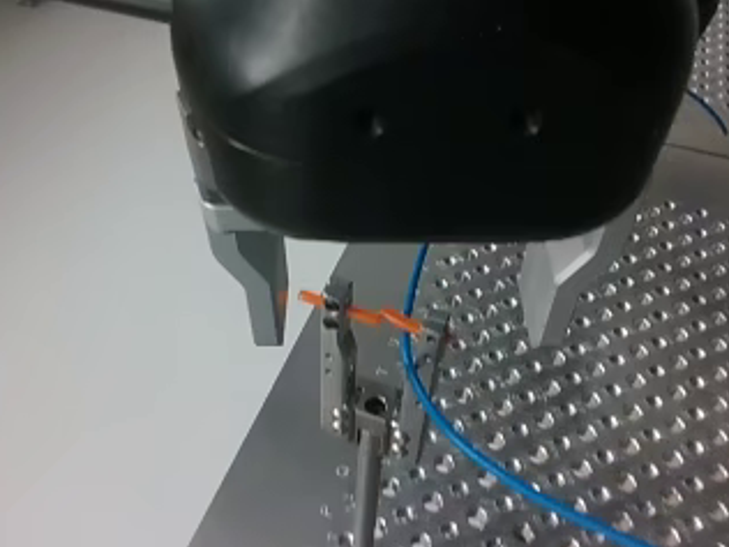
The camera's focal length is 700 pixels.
Query: Need depth of the clip seen at (340, 358) from the camera.
(A) 18.6 centimetres
(B) 9.1 centimetres
Result: (A) 18.6 centimetres
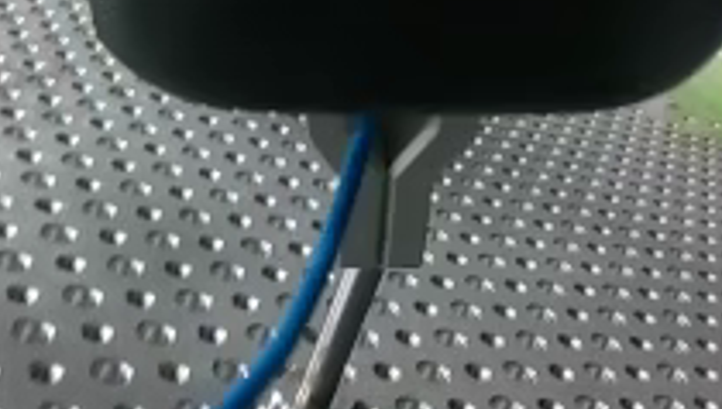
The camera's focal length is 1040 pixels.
Query: Need depth of the thin post seen at (328, 355) from the camera.
(A) 11.2 centimetres
(B) 22.4 centimetres
(C) 5.6 centimetres
Result: (B) 22.4 centimetres
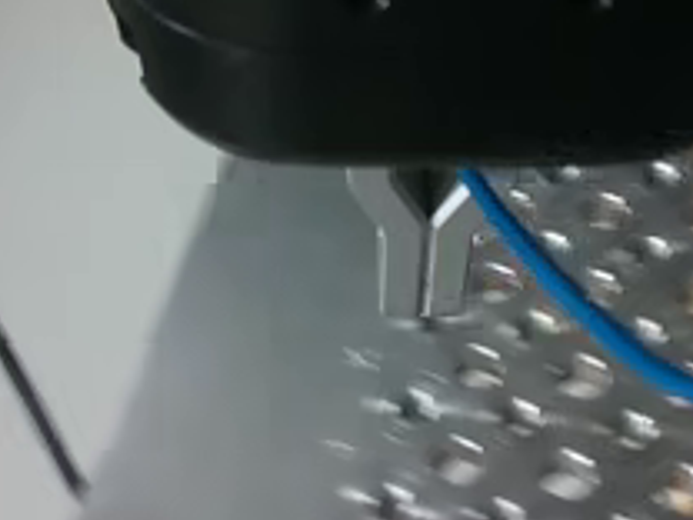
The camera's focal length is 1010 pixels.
Query: Need depth of the surface at (504, 451) from the camera.
(A) 5.2 centimetres
(B) 12.2 centimetres
(C) 8.0 centimetres
(D) 18.7 centimetres
Result: (D) 18.7 centimetres
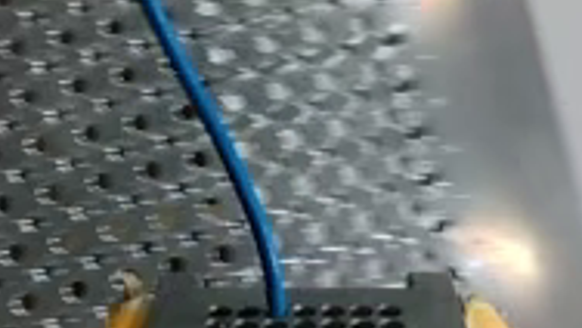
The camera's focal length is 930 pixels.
Query: Need depth of the surface at (243, 218) from the camera.
(A) 37.4 centimetres
(B) 23.0 centimetres
Result: (A) 37.4 centimetres
